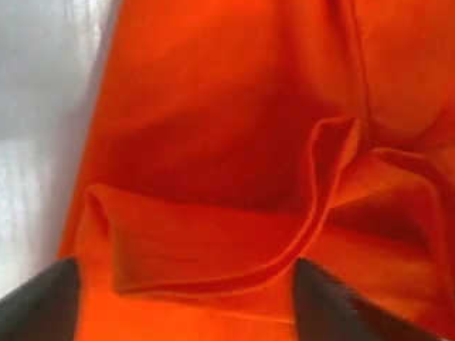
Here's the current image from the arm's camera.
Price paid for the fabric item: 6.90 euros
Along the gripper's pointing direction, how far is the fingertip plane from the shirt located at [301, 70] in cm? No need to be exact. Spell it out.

nine centimetres

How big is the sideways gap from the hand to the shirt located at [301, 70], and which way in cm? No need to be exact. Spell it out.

right: four centimetres

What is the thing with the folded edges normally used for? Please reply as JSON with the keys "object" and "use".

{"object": "piece of fabric, possibly a garment", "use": "probably wearing as clothing"}

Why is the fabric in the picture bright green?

It's actually reddish-orange, not green.

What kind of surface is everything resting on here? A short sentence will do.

It is resting on a plain, pale grey surface.

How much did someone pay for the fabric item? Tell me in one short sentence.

The fabric item cost 6.90 euros.

